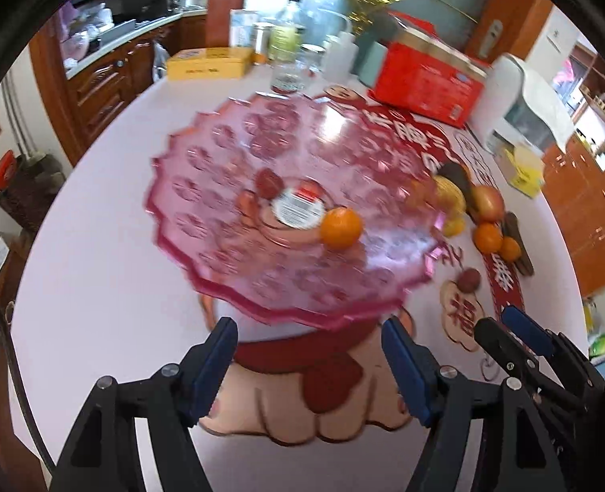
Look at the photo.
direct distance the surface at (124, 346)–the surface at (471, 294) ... 38.8 cm.
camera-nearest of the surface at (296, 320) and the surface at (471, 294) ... The surface at (296, 320).
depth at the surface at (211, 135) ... 23.7 cm.
